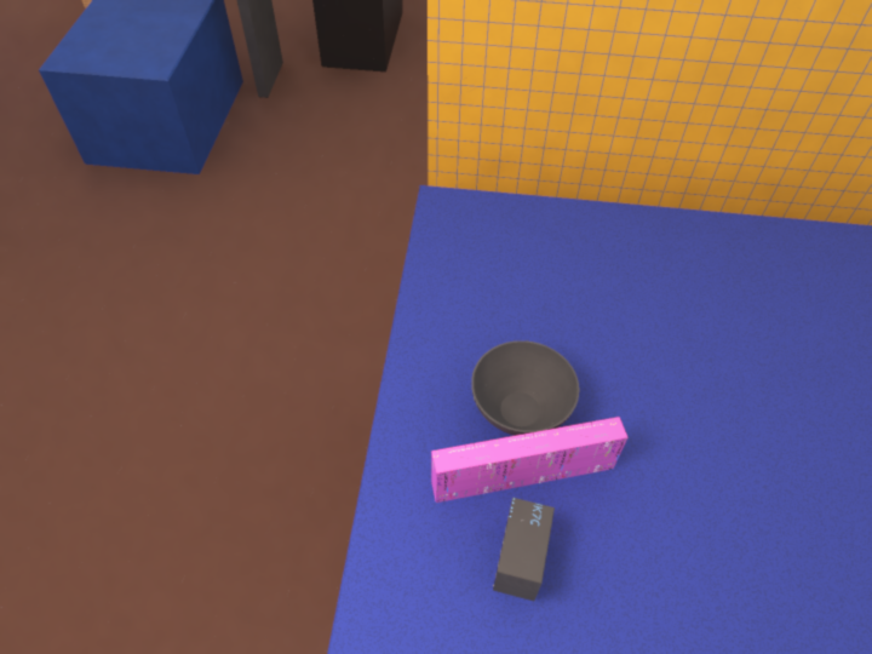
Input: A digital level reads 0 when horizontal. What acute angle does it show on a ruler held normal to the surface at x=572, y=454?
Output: 0°
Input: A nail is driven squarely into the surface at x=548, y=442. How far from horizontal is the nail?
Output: 90°
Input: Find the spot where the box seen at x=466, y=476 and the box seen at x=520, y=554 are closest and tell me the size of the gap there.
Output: 3cm
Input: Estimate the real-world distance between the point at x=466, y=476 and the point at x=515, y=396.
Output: 14cm
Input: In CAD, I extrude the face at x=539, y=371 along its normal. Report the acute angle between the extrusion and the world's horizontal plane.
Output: 36°
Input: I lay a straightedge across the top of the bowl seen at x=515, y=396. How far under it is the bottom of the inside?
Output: 5cm
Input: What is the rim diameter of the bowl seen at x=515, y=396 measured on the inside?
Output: 11cm
